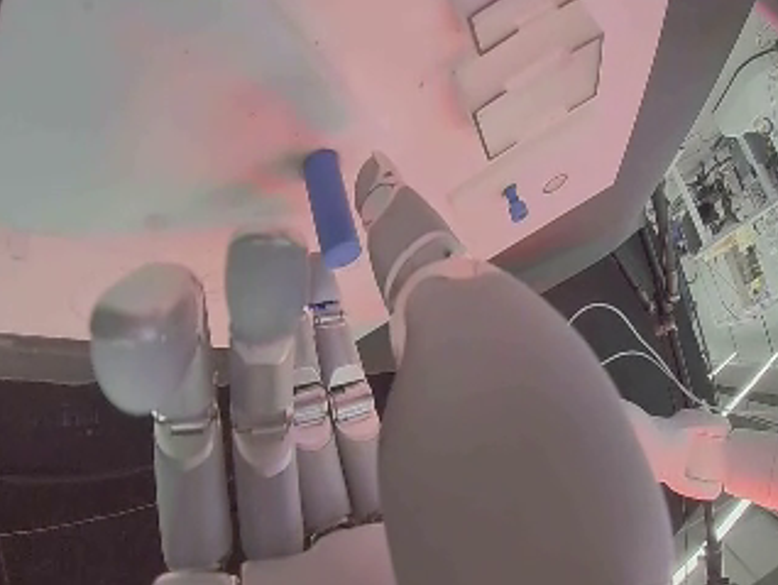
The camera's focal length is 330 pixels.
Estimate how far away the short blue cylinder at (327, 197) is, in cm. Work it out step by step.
Real size ≈ 4.5 cm
Edge pixels: (316, 153), (344, 265)
Size in pixels = √((344 − 316)² + (265 − 153)²) = 115 px
Depth = focal length × real size ÷ size in pixels = 330 × 4.5 ÷ 115 = 12.9 cm
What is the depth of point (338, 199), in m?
0.13
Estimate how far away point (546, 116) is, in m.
0.15
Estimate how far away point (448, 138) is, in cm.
17.1
